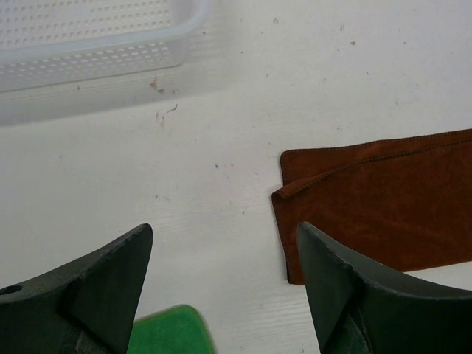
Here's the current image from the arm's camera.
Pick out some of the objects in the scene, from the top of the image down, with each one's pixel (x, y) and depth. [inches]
- white plastic basket: [43, 42], 14.3 in
- brown cloth: [403, 204], 13.1 in
- green cloth: [178, 330], 11.8 in

